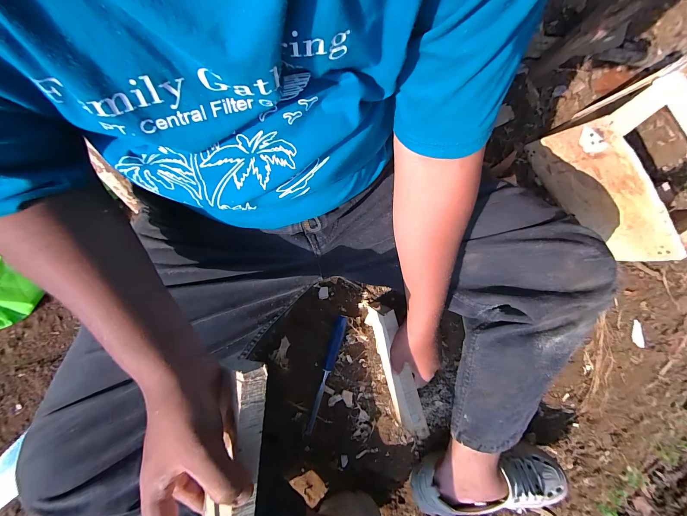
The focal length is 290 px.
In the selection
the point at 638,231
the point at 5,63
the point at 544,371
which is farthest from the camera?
the point at 638,231

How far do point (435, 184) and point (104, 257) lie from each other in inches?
12.37

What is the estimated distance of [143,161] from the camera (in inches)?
9.43

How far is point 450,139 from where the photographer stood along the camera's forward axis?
0.257 metres

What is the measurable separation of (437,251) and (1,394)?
2.497 ft

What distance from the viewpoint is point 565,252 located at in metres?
0.359

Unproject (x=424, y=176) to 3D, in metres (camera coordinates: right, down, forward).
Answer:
(0.084, -0.085, 0.302)

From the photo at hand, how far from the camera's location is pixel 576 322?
0.385 metres

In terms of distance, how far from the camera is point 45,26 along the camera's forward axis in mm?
138

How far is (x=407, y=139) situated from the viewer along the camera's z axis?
0.923 ft

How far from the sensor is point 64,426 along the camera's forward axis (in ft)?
1.003

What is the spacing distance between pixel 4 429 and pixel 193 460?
1.852 ft

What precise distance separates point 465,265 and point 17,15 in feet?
1.418

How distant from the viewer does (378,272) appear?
43.9cm

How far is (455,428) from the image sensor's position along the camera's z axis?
49.0 cm

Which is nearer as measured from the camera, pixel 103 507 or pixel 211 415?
pixel 211 415

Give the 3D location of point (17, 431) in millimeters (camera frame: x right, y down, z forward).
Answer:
(-563, 299, 504)

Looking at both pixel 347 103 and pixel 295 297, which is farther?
pixel 295 297

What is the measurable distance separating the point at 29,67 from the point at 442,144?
11.00 inches

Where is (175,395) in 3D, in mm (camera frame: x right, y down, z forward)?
(-133, 109, 231)

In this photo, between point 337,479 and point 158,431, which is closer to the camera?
point 158,431

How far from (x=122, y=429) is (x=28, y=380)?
361 mm

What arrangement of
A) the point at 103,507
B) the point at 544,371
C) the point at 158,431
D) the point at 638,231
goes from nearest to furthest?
the point at 158,431 < the point at 103,507 < the point at 544,371 < the point at 638,231
